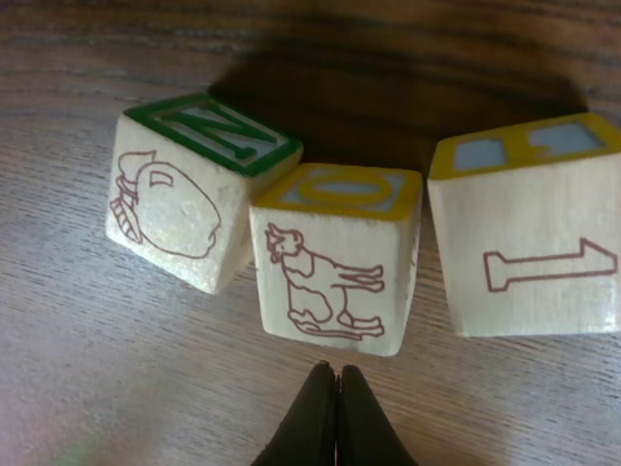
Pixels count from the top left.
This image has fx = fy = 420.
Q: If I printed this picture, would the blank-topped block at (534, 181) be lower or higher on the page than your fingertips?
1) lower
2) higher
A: 2
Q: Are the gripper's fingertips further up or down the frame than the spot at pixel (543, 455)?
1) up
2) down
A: 1
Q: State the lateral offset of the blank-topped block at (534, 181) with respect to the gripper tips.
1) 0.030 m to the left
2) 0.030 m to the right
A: 2
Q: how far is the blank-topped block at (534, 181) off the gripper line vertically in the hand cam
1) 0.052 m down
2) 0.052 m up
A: 2
